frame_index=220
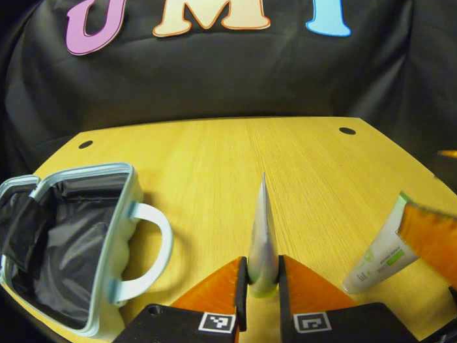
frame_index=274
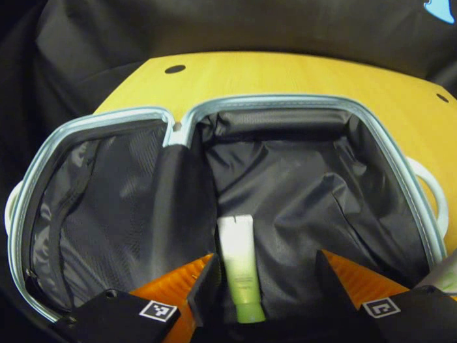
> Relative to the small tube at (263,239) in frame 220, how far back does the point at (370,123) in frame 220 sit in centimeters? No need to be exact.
57 cm.
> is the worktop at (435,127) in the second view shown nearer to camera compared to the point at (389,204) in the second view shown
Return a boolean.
False
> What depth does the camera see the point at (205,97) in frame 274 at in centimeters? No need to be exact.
38 cm.
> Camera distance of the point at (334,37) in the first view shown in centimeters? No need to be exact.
48 cm.
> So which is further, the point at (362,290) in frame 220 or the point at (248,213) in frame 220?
The point at (248,213) in frame 220.
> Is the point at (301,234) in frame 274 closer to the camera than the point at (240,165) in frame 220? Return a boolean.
True
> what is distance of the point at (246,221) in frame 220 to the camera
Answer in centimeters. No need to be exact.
30 cm.
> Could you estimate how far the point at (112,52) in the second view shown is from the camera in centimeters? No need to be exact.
51 cm.
